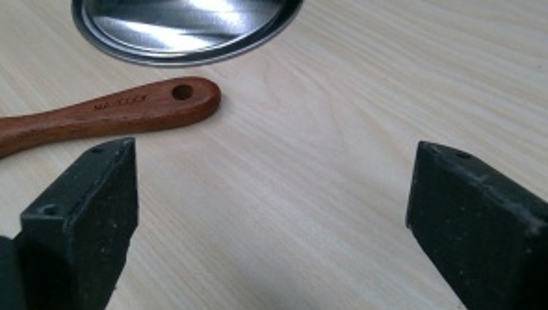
point-to-point distance pixel (322,32)–the spoon @ (26,134) (centimetres): 16.2
point-to-point distance pixel (56,155)–pixel (515,45) (centimetres): 24.1
point-to-point distance pixel (524,142)–pixel (110,91) (centimetres): 19.8
point-to-point distance pixel (97,8)–pixel (205,39) (centimetres): 7.4
